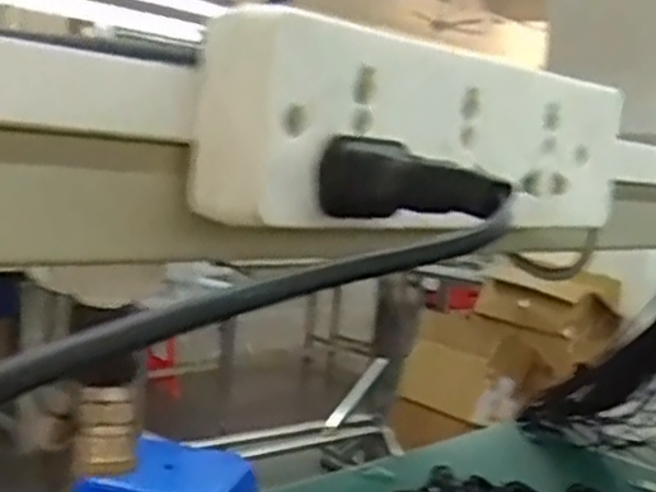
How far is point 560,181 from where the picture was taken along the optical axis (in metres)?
0.293

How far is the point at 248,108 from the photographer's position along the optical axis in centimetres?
20.2

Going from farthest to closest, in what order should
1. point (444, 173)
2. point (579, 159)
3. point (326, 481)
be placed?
1. point (326, 481)
2. point (579, 159)
3. point (444, 173)

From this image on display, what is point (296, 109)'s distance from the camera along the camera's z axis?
0.204 meters

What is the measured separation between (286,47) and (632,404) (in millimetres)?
1500

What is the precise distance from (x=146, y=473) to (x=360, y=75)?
5.424 feet

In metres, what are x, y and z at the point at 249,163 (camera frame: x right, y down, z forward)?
(-0.018, -0.019, 0.202)

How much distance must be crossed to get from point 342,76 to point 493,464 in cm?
137.2

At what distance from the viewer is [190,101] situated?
21.4 centimetres

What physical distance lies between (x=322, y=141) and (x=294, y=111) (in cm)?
1.3

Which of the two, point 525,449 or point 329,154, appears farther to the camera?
point 525,449

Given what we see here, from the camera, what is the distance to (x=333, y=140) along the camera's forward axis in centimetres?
21.3

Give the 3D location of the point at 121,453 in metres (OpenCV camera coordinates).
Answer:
(-0.080, 0.080, 0.332)

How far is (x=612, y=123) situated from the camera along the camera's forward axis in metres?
0.304

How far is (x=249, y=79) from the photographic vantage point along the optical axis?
0.202 m

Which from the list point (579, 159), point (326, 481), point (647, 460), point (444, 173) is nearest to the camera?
point (444, 173)

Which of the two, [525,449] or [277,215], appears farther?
[525,449]

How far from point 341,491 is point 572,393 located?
0.541 metres

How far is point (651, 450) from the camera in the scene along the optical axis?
147.5cm

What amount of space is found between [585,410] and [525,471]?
0.209 metres

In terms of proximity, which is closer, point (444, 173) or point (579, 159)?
point (444, 173)

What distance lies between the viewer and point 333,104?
21.3cm

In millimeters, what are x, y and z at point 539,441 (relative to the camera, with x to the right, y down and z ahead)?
(372, 344, 1518)
